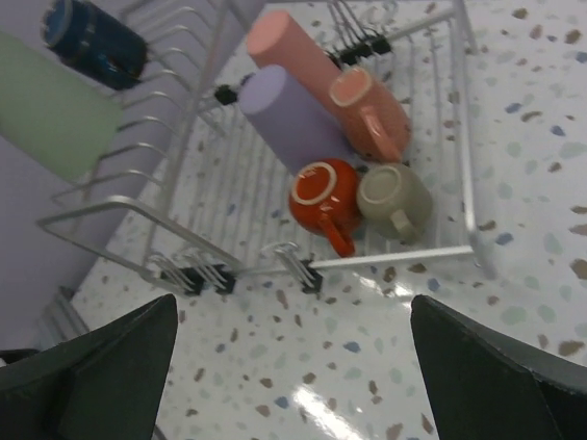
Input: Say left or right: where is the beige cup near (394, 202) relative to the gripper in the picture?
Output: right
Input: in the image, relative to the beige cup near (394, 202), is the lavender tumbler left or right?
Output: left
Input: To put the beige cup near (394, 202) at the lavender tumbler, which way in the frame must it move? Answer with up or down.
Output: up
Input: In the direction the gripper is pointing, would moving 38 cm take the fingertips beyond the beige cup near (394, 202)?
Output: Yes.
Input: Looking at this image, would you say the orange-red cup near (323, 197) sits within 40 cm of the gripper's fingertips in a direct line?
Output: Yes.
